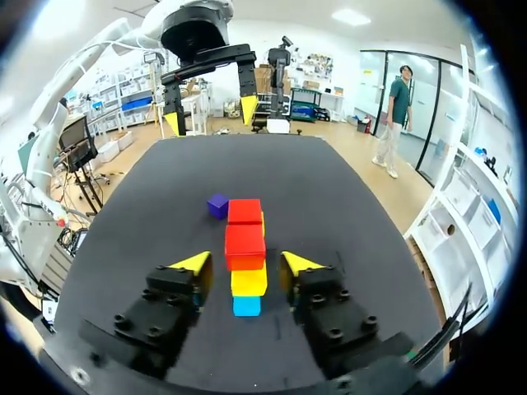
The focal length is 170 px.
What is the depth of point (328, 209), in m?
0.332
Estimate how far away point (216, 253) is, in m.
0.251
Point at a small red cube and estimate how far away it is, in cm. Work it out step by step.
Pixel: (244, 239)
Opposite edges: (225, 248), (265, 248)
Apparent size = 265 - 225 = 40 px
True size ~ 3.1 cm
Distance = focal length * true size / apparent size = 170 * 3.1 / 40 = 13.2 cm
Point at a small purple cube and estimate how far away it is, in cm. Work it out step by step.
Pixel: (218, 203)
Opposite edges: (218, 193), (218, 218)
Apparent size = 218 - 193 = 25 px
True size ~ 4.4 cm
Distance = focal length * true size / apparent size = 170 * 4.4 / 25 = 29.9 cm
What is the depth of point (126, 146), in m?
2.479
